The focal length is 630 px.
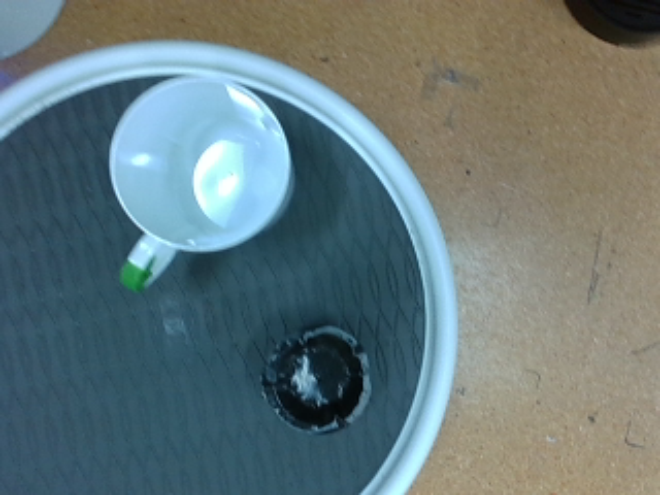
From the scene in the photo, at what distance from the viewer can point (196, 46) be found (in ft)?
1.075

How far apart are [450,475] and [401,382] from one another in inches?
8.42

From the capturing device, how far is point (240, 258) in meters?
0.339

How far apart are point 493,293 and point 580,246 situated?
8.1 cm

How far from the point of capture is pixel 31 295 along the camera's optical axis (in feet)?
1.111

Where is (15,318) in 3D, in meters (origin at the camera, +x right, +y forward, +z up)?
(-0.173, 0.338, -0.038)

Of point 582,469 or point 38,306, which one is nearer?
point 38,306

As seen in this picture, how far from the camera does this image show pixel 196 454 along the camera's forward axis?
33.8 cm

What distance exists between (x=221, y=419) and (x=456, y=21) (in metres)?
0.365

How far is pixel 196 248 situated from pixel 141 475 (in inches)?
5.96

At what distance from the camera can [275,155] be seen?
12.65 inches

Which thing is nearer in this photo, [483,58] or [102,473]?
[102,473]

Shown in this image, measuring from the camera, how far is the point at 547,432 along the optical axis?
1.690 feet

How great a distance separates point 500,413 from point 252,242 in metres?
0.284

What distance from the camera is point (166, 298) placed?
339 millimetres

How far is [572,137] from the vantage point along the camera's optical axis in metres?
0.519

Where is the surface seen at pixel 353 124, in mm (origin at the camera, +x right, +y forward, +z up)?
(7, 329, 64)

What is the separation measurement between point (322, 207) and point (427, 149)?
203 millimetres

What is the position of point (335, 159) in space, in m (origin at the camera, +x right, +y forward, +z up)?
(-0.003, 0.339, 0.047)

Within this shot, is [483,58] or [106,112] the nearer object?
[106,112]

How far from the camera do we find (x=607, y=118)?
0.520 metres
